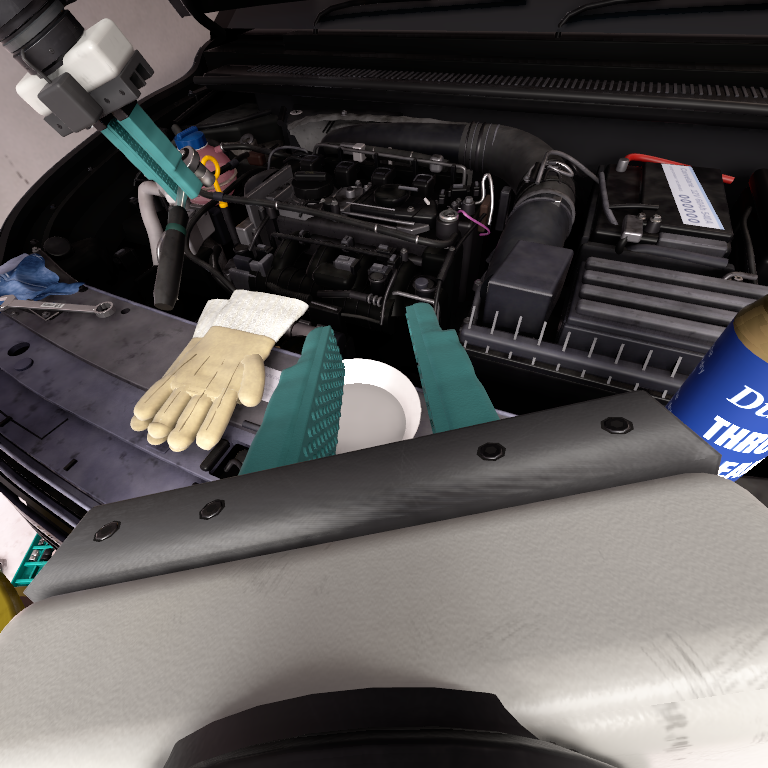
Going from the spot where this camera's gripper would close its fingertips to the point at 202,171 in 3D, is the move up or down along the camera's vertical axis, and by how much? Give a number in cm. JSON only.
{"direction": "up", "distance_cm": 24.4}

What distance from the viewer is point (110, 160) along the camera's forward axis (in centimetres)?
95.6

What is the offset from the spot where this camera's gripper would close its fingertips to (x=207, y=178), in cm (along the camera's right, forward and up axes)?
(-21.9, 32.9, 24.0)

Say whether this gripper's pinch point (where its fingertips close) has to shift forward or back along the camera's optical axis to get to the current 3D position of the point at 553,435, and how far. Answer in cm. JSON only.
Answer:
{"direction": "back", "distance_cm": 11.6}

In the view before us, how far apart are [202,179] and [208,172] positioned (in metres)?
0.01

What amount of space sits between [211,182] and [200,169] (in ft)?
0.07

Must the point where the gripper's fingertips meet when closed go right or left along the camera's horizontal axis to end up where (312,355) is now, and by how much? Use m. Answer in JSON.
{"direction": "left", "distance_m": 0.023}

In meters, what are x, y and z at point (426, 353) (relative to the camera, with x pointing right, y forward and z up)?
(0.014, 0.132, 0.010)

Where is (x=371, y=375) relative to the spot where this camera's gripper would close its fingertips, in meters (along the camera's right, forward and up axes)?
(-0.010, 0.297, -0.010)

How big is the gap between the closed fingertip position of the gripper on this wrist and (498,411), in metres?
0.30

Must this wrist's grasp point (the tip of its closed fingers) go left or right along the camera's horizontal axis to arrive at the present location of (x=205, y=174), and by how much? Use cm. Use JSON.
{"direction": "left", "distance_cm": 22.0}

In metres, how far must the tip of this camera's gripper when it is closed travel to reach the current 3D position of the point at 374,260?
0.58

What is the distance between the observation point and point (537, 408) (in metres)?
0.60

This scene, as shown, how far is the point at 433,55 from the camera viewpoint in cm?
94.9

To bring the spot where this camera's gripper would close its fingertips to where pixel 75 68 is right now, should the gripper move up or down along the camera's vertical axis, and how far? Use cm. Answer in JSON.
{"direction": "up", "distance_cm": 25.6}

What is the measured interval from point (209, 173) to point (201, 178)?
0.041ft

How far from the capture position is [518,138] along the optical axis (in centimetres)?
74.1

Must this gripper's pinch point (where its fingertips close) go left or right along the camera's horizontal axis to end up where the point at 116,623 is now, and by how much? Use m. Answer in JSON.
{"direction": "left", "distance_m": 0.032}

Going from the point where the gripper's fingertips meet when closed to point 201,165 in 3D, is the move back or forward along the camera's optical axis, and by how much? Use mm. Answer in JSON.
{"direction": "forward", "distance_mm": 317}

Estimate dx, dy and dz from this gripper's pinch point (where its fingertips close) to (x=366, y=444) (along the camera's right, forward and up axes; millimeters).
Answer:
(-14, 246, -84)
